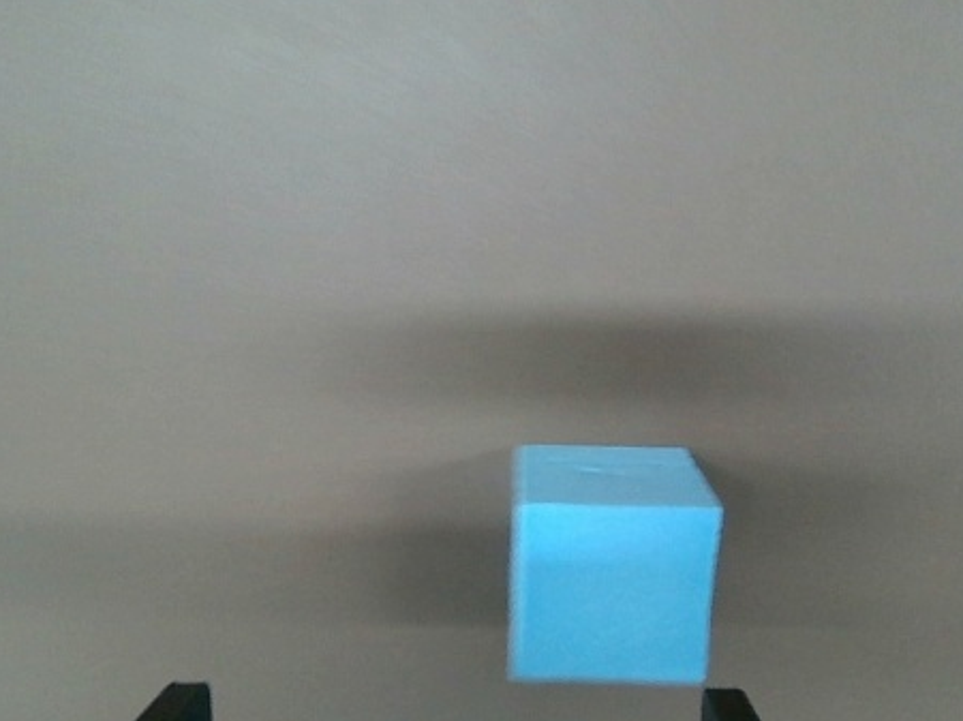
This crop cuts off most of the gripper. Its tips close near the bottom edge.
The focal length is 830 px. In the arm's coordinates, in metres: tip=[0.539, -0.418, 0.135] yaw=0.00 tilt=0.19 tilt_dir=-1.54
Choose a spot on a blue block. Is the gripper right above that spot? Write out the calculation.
Blue block: at (613, 563)
Going straight down, the gripper lands at: (480, 444)
Offset right in the picture ≈ 0.040 m
Offset up in the picture ≈ -0.011 m
Picture right, in the arm's axes = (cos(yaw), sin(yaw)) = (cos(0.00), sin(0.00)) = (1.000, 0.000)
Picture up, in the arm's axes = (-sin(yaw), cos(yaw)) = (0.000, 1.000)
Move = offset right × picture right + offset up × picture up = 0.040 × (1.000, 0.000) + (-0.011) × (0.000, 1.000) = (0.040, -0.011) m
Goal = tip + move = (0.539, -0.418) + (0.040, -0.011) = (0.579, -0.429) m
Length of the move = √(0.040² + (-0.011)²) = 0.041 m
Lined up (within 0.02 m)? 0.041 ≥ 0.02, so no
